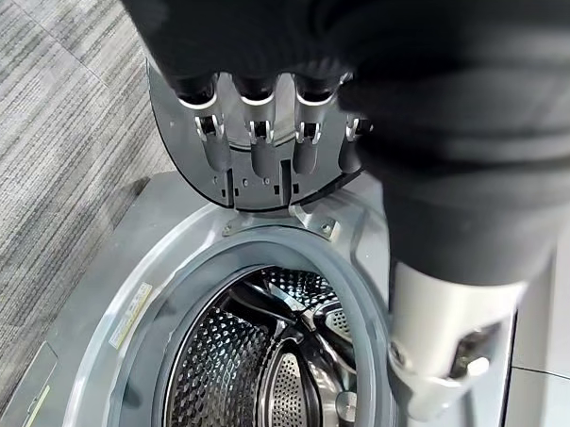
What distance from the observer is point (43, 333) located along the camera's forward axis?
517 millimetres

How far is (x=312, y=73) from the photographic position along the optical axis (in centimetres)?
8.5

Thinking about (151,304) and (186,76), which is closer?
(186,76)

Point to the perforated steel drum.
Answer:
(264, 369)

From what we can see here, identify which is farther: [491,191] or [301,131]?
[301,131]

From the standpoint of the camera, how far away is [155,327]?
1.284ft

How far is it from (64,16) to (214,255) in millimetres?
524

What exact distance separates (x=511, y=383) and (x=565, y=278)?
0.077 metres

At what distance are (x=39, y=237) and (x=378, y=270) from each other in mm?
577

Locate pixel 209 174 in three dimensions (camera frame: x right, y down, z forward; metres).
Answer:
(-0.102, -0.051, 0.402)

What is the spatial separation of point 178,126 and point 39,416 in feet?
1.456

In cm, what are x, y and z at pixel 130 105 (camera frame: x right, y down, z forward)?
(-32.3, -22.6, 64.5)

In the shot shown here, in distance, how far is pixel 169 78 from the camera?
10.0cm

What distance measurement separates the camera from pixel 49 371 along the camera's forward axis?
422 millimetres

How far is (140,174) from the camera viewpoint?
66.0 centimetres

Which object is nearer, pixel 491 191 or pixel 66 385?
pixel 491 191

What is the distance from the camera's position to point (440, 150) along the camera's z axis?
54 millimetres

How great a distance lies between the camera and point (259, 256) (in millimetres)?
373
